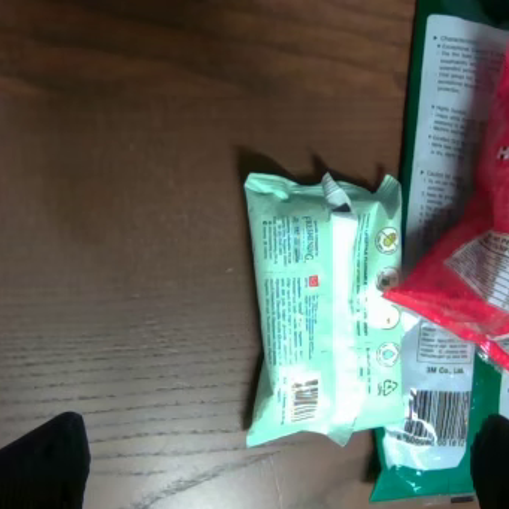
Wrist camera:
Question for the scene: gripper goes 2 inches ahead in its facing direction — is the mint-green packet located at 324,226 still beyond it?
Yep.

To center the gripper on the mint-green packet located at 324,226, go left or right?
Pretty sure it's right.

